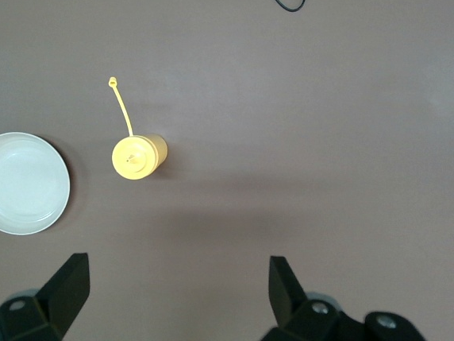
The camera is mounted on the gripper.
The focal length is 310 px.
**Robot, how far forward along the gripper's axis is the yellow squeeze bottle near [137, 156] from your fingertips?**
That'd be 265 millimeters.

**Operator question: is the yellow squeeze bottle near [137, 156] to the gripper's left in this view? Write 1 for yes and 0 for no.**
1

